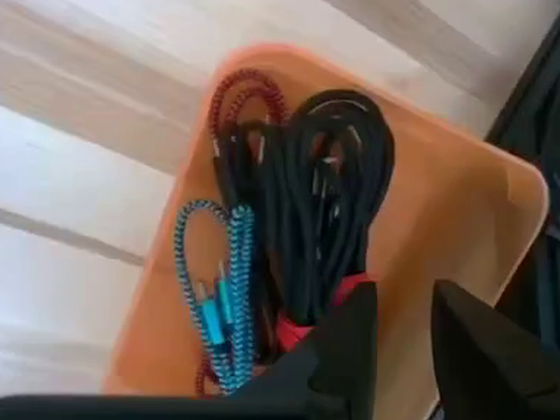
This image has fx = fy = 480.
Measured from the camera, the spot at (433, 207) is 23.5 centimetres away.
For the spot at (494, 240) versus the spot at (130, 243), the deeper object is the spot at (130, 243).
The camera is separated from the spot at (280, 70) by 20.3 centimetres.
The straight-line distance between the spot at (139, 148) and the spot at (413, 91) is 12.6 centimetres.
